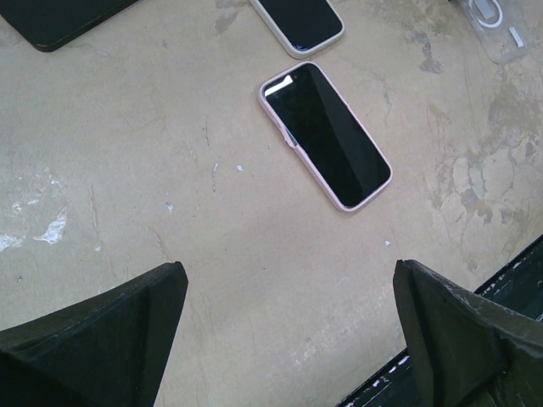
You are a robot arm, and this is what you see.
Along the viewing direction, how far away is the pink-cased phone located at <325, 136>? Around 35.8 centimetres.
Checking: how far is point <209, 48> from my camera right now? Around 36.2 centimetres.
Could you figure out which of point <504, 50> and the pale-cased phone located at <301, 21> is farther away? Point <504, 50>.
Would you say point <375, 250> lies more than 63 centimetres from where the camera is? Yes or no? No.
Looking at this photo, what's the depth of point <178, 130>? Around 33.9 centimetres.
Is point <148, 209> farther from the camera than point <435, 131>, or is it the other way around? Point <435, 131>.
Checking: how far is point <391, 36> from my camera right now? Around 41.7 centimetres.
